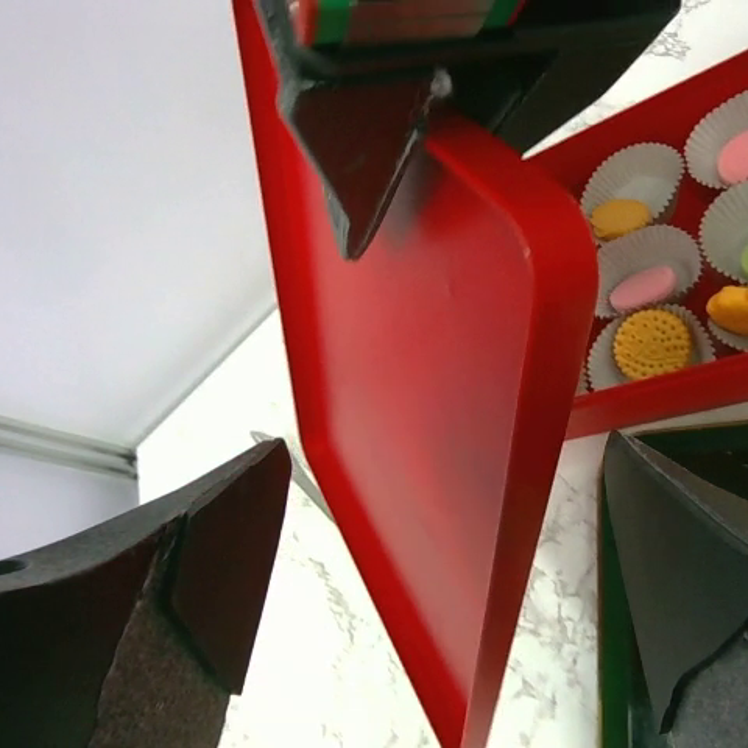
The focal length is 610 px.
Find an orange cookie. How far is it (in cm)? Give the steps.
Position in the image: (652, 343)
Edges: (612, 352), (691, 333)
Apparent size = sqrt((691 - 612)**2 + (352 - 333)**2) = 81 px
Actual size ~ 4.9 cm
Depth = focal length * actual size / apparent size = 610 * 4.9 / 81 = 36.9 cm
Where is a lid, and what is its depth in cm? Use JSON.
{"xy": [437, 349], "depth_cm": 15.8}
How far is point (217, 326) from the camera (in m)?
0.723
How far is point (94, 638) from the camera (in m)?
0.069
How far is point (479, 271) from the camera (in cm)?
12.3
